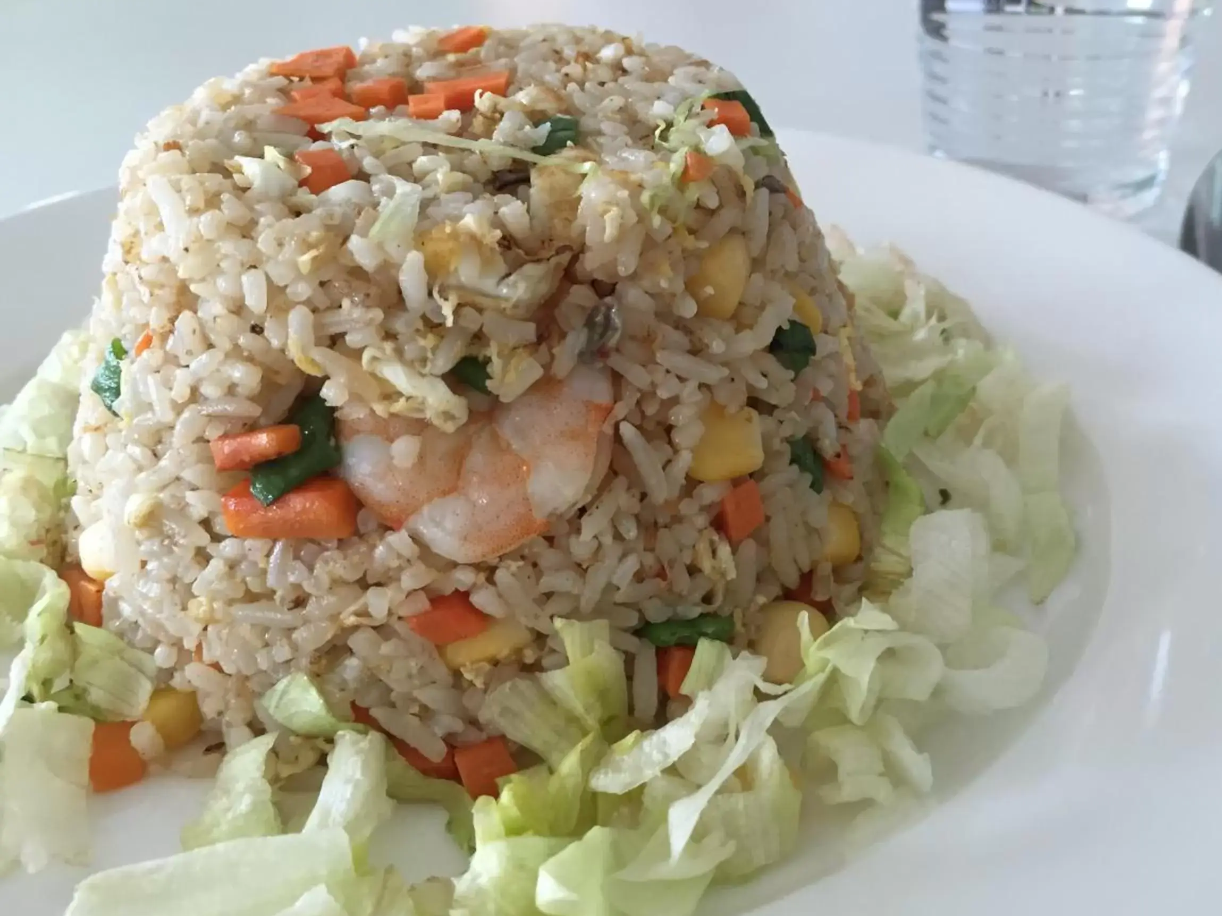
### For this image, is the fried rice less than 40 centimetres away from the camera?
Yes.

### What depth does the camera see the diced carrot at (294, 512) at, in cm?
26.9 centimetres.

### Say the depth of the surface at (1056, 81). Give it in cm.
41.6 centimetres.

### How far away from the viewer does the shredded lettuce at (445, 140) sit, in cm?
27.7 centimetres.

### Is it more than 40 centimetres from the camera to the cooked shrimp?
No.

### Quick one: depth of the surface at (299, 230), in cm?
26.4 centimetres.

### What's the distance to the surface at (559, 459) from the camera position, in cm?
27.1 centimetres.

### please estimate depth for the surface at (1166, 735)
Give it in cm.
24.9 centimetres.

